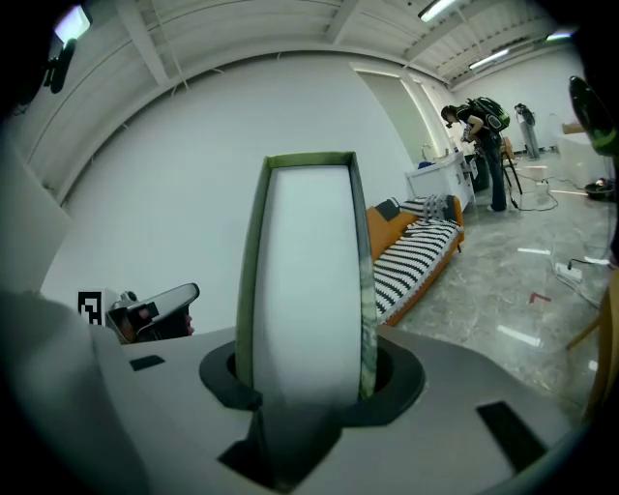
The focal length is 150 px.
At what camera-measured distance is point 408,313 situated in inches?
35.01

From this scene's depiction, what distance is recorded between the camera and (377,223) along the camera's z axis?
114.6 centimetres

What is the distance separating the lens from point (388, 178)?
1.396 m

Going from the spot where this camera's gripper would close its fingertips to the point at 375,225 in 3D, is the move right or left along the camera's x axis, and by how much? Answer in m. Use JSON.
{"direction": "right", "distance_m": 0.541}

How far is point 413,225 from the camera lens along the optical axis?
1.154 m

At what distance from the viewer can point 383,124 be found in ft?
4.355

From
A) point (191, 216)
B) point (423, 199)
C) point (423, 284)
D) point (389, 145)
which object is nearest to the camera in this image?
point (423, 284)

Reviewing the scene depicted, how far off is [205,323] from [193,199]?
1011 mm

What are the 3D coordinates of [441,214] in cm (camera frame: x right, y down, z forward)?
(107.0, -27.1, 95.1)

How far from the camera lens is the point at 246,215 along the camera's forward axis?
104.3cm

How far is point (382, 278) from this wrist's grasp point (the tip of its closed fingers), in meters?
0.865

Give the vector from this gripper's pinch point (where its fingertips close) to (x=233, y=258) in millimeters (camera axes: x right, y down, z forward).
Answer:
(-581, 34, 935)

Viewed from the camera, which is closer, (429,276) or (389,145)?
(429,276)

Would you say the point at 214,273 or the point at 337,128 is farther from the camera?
the point at 337,128

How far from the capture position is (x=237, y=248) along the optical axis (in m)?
1.046

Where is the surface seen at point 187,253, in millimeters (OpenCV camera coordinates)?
(-944, 51, 928)

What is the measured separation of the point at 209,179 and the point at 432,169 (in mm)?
2072

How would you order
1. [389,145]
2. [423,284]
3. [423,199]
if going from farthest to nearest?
[389,145]
[423,199]
[423,284]

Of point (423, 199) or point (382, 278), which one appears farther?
point (423, 199)

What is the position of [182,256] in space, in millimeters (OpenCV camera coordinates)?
(-987, 73, 916)

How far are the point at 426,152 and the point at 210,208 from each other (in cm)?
255.3

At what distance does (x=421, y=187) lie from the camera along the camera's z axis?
4.566 ft

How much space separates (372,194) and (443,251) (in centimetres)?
84.3

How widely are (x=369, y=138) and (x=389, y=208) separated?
0.784 m

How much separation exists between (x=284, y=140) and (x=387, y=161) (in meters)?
1.108

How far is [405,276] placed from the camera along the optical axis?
747 millimetres

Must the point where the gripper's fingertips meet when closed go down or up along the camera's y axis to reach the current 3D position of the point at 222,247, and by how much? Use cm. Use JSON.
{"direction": "up", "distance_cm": 5.4}
